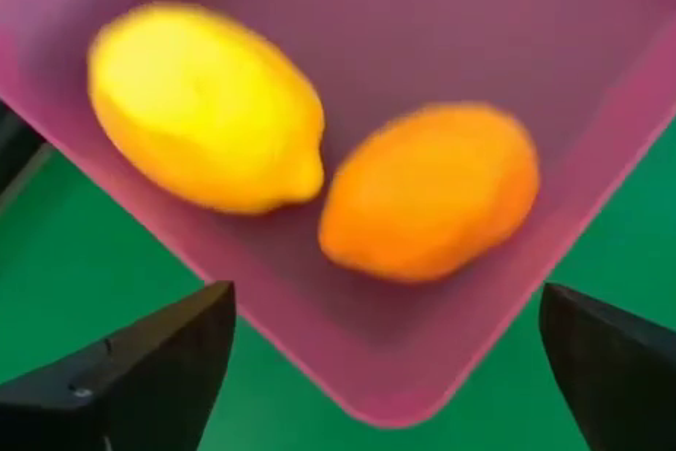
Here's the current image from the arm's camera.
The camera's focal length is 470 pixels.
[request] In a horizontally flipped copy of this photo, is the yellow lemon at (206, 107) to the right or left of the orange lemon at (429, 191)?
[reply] right
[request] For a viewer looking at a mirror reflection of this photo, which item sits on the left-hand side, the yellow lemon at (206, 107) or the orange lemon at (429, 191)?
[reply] the orange lemon
